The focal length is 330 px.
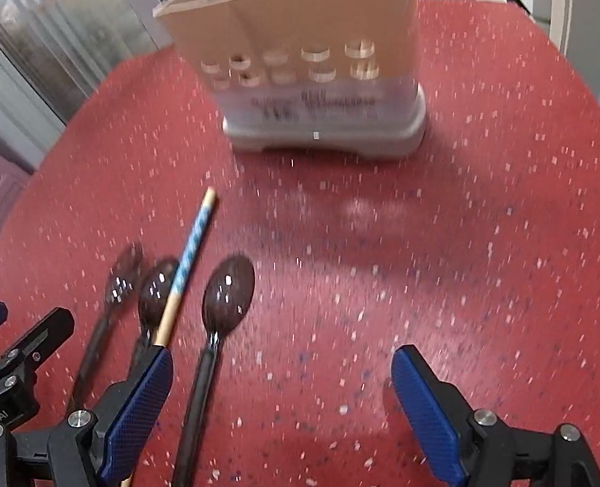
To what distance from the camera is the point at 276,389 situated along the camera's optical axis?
0.515ft

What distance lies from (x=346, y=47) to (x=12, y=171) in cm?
155.4

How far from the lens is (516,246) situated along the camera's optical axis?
0.161m

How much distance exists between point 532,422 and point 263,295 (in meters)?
0.162

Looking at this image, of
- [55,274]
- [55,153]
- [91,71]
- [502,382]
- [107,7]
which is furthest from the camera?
[91,71]

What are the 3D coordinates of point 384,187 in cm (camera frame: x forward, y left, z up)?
(20.6, -5.4, 3.6)

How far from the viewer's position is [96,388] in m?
0.182

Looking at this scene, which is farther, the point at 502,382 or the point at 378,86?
the point at 378,86

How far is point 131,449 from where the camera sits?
2.65 inches

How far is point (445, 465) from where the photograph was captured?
64 mm

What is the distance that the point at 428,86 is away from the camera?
251 millimetres

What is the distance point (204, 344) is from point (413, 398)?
0.125 meters

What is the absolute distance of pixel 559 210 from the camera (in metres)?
0.162

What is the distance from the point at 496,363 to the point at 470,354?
0.015m

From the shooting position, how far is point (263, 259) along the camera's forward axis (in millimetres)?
201

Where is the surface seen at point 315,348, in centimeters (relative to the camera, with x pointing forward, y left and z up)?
(16.4, -0.8, -5.3)

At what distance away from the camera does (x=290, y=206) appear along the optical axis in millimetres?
218

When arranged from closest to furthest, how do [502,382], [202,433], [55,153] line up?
[502,382], [202,433], [55,153]

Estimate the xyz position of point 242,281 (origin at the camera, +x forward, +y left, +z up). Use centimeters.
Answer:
(19.4, 3.4, -2.3)

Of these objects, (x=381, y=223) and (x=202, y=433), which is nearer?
(x=202, y=433)

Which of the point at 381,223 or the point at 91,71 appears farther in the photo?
the point at 91,71

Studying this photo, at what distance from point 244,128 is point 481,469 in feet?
0.811

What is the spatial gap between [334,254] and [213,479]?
0.468 feet
